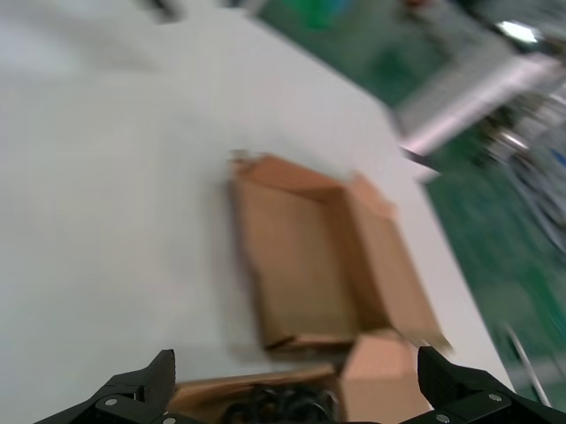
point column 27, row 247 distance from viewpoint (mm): 290
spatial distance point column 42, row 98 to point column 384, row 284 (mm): 486
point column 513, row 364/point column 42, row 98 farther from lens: point column 513, row 364
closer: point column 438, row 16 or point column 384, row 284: point column 384, row 284
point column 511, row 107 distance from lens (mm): 4319
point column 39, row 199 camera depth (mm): 315
